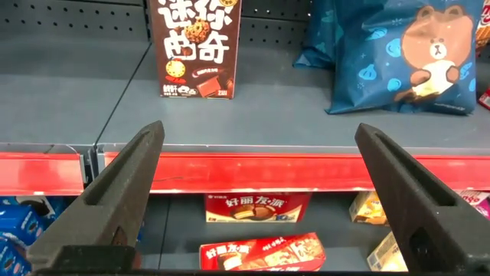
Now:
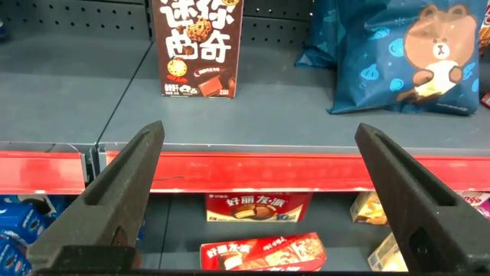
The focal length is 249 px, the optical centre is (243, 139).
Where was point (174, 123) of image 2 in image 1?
[172, 124]
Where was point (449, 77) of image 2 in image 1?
[446, 77]
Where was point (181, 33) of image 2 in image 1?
[179, 34]
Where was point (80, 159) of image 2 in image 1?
[78, 160]
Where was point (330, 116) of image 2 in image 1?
[328, 116]
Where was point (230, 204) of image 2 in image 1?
[230, 204]
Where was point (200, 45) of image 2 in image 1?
[198, 46]
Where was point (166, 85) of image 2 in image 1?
[165, 86]
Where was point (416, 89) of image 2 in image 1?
[413, 89]
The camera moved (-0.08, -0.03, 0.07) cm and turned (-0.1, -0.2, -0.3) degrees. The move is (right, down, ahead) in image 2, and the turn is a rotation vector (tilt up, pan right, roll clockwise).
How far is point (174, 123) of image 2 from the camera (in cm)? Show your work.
Same point in image 1: (172, 124)
Lens distortion: small
Corrected for the turn = (172, 124) rotated by (0.1, 0.2, 0.3) degrees = (173, 123)
Parallax in x = 173 - 174 = -1 px, too small to triangulate
Depth ~ 26.8 cm
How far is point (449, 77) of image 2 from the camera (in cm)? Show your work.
Same point in image 1: (446, 77)
Lens distortion: small
Corrected for the turn = (446, 77) rotated by (0.1, 0.2, 0.3) degrees = (448, 77)
Parallax in x = 448 - 449 = -1 px, too small to triangulate
Depth ~ 28.7 cm
